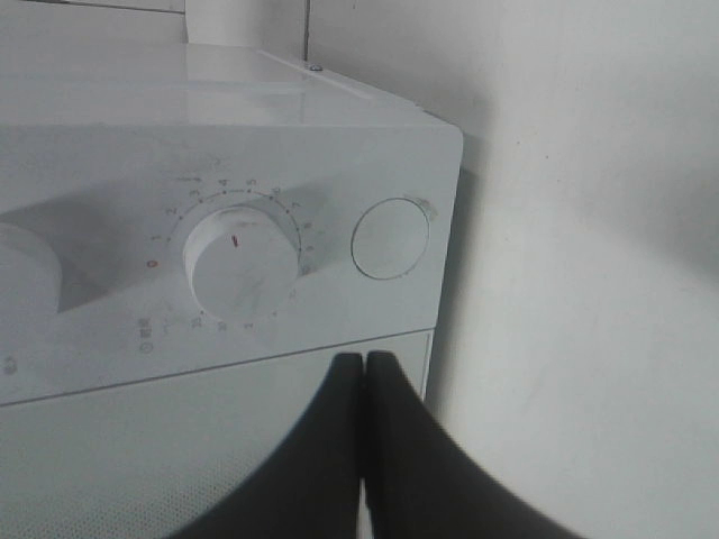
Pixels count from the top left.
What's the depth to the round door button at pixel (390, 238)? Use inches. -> 8.9in
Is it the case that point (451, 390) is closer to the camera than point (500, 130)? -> Nope
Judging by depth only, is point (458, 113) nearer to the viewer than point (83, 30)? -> Yep
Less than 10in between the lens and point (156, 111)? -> Yep
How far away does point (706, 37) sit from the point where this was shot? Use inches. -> 5.9in
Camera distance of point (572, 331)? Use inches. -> 8.0in
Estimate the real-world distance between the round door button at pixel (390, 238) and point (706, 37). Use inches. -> 4.8in
